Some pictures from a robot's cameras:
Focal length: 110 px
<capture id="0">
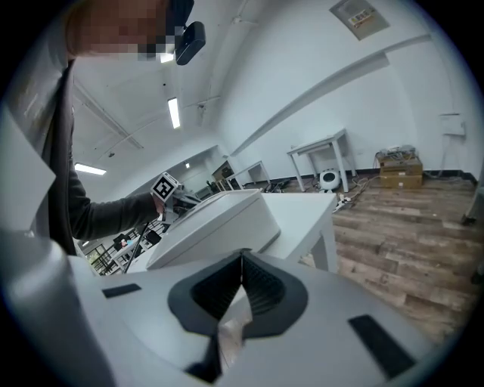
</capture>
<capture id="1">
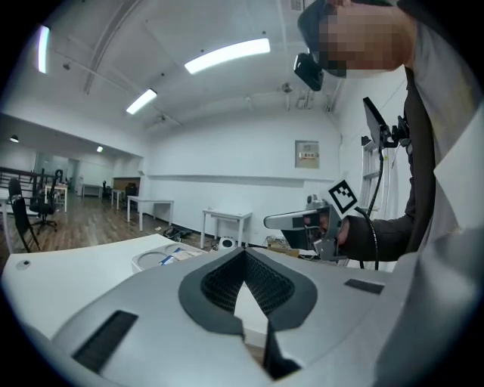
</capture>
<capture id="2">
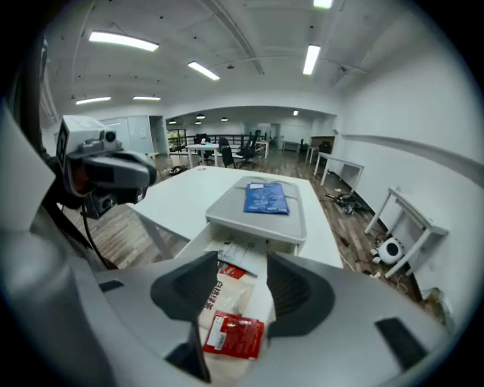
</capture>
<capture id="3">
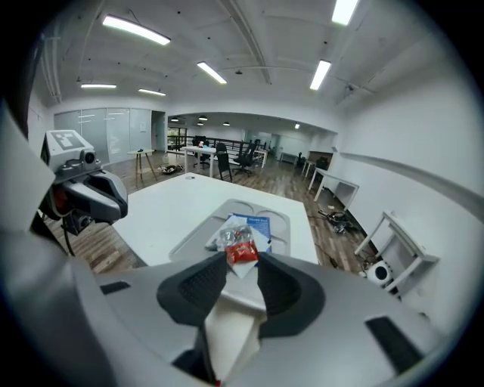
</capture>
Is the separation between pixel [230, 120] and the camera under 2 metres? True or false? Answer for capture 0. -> false
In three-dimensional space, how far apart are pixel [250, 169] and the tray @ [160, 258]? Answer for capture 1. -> 2.12 metres
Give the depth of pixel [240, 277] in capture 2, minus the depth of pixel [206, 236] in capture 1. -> -2.30 metres
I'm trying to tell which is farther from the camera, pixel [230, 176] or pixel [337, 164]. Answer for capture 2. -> pixel [337, 164]
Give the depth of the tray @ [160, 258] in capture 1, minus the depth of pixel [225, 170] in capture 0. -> -4.74 metres
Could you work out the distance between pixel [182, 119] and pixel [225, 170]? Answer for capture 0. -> 2.70 metres
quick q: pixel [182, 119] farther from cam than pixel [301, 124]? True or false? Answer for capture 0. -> true
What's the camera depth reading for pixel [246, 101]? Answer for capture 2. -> 3.39 metres
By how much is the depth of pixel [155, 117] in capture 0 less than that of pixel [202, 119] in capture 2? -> 2.28 metres
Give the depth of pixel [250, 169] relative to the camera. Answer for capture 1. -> 2.24 metres
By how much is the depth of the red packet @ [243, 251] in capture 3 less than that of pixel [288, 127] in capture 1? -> 1.88 metres
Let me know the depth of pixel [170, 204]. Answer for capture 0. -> 0.32 metres
